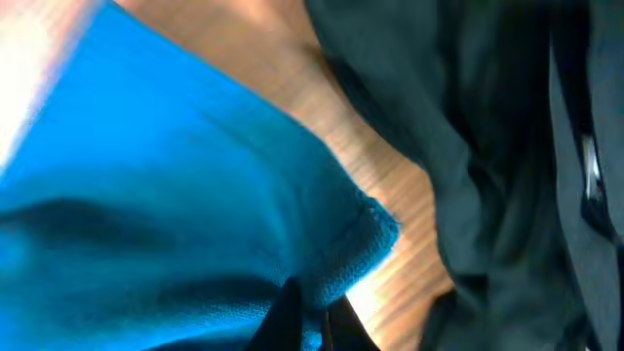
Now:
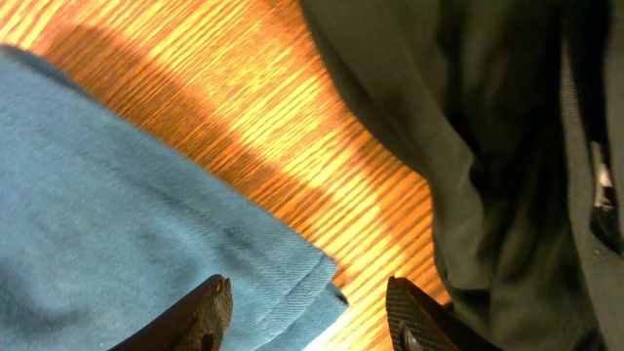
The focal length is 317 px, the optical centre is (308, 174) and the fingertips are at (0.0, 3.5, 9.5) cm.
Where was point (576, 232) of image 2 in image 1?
[563, 218]
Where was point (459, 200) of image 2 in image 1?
[457, 190]
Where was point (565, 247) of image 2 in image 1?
[554, 231]
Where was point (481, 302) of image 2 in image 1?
[479, 287]
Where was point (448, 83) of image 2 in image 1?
[446, 85]
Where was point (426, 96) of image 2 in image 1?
[426, 99]
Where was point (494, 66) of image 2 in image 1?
[488, 69]
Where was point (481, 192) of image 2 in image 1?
[478, 184]
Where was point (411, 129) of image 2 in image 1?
[412, 125]
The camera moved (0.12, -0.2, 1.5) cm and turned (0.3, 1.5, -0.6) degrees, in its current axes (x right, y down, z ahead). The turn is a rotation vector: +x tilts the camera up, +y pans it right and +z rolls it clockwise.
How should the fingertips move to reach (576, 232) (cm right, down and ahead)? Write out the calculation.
In image 1: (563, 218)
Lens distortion: small
Corrected for the turn = (563, 218) rotated by (-0.3, -1.5, 0.6) degrees = (549, 221)
Shift in x = 549 - 576 = -27 px
Pixels from centre = 549 - 308 = 241 px
Depth = (focal length * move right - pixels from centre * move ahead) / shift = (317 * 0.12 - 241 * 1.5) / (-27) = (38.04 - 361.5) / (-27) = -323.46 / (-27) = 12.0 cm
Right of the camera ~ 10.3 cm
Down from the camera ~ 2.2 cm
Offset = (right, down, depth) - fingertips = (10.3, 2.2, 12.0) - (0.0, 3.5, 9.5) = (10.3, -1.3, 2.5) cm
Would closing now pinch that exact spot? no
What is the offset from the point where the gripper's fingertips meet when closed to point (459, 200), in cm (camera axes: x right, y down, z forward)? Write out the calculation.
In image 1: (457, 190)
Lens distortion: small
Corrected for the turn = (457, 190) rotated by (-0.3, -1.5, 0.6) degrees = (447, 193)
Shift in x = 447 - 459 = -12 px
Pixels from centre = 447 - 308 = 139 px
Depth = (focal length * move right - pixels from centre * move ahead) / shift = (317 * 0.12 - 139 * 1.5) / (-12) = (38.04 - 208.5) / (-12) = -170.46 / (-12) = 14.2 cm
Right of the camera = (x - centre x) * depth / focal length = (459 - 308) * 14.2 / 317 = 6.8 cm
Down from the camera = (y - centre y) * depth / focal length = (200 - 174) * 14.2 / 317 = 1.2 cm
Offset = (right, down, depth) - fingertips = (6.8, 1.2, 14.2) - (0.0, 3.5, 9.5) = (6.8, -2.3, 4.7) cm
Would closing now pinch that exact spot? no
